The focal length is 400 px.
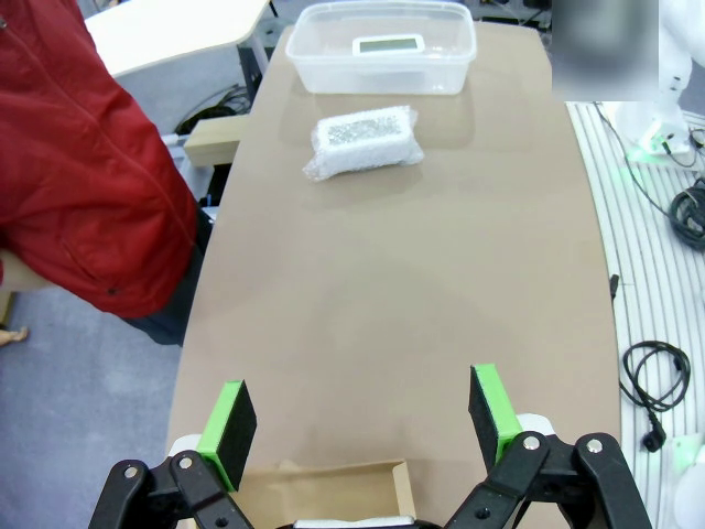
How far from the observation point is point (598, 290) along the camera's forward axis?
0.49 meters

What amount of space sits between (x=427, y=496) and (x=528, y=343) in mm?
228

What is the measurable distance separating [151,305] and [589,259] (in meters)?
0.74

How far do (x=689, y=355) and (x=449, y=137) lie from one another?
1.981ft

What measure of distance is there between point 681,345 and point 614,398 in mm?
297

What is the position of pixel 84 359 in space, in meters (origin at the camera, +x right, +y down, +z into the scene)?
(-1.276, 0.418, 1.552)

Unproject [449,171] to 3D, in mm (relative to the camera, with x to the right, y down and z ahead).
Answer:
(147, -155, 598)

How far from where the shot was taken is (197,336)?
53.0 cm

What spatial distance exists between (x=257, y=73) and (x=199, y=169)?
522mm

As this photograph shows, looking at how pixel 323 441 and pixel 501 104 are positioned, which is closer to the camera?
pixel 323 441

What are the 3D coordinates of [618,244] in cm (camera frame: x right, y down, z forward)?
(50.7, -5.2, 65.5)

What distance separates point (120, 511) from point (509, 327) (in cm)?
48.5

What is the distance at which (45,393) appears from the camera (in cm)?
149.8

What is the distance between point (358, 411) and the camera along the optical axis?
0.47m

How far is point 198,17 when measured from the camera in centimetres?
92.8

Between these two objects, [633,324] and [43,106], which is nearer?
[43,106]

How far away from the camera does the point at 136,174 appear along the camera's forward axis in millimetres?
559

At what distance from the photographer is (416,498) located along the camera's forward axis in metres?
0.41

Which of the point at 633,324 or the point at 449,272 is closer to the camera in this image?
the point at 449,272

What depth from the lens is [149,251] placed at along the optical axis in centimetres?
61.2

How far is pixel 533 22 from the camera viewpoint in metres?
1.99
